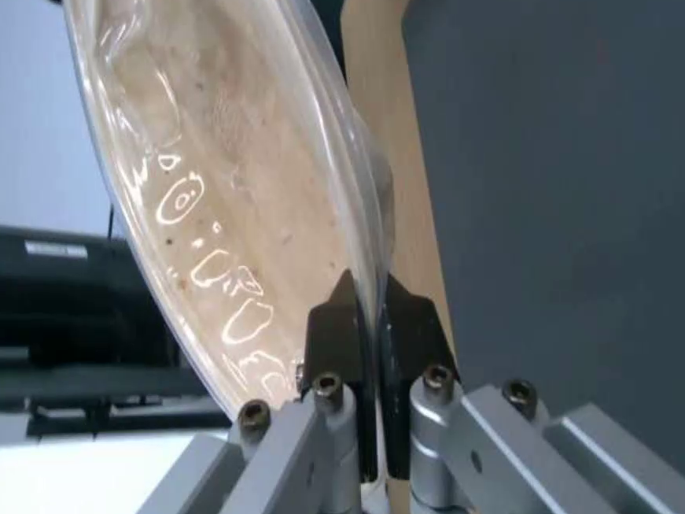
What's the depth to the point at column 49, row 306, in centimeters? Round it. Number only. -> 62
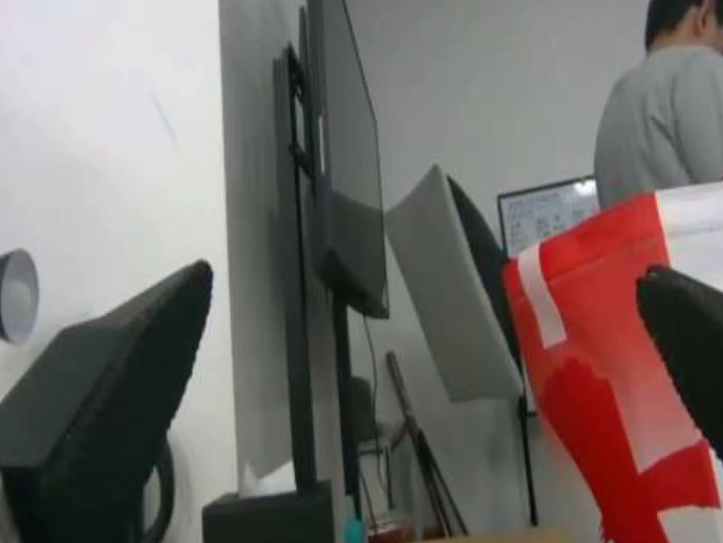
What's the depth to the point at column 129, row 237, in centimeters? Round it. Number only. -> 105
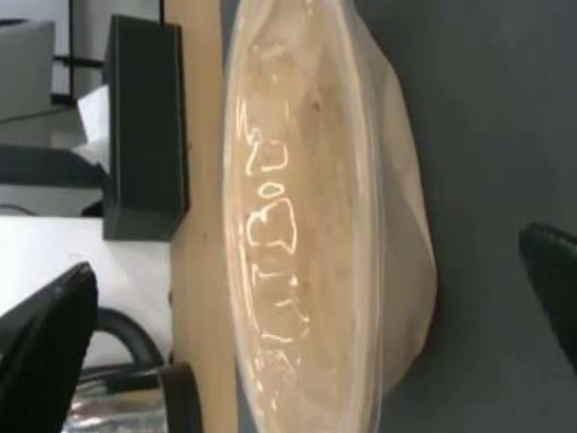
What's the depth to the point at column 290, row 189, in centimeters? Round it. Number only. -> 29
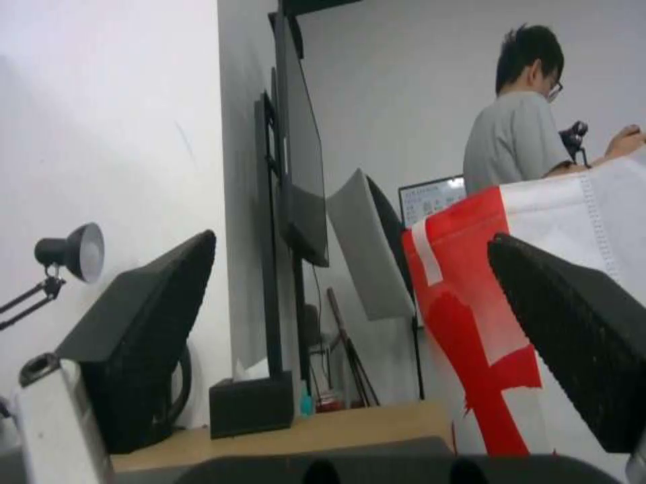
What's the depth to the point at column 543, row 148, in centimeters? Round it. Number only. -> 94
